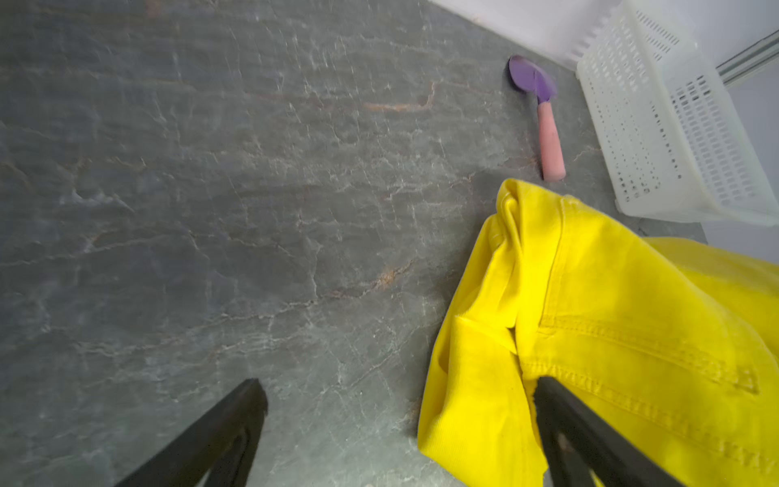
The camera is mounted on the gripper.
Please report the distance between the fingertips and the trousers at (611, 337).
The trousers at (611, 337) is 20.5cm away.
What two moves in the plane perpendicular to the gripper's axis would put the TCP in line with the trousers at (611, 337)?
It's 16.8cm to the right and 7.0cm down.
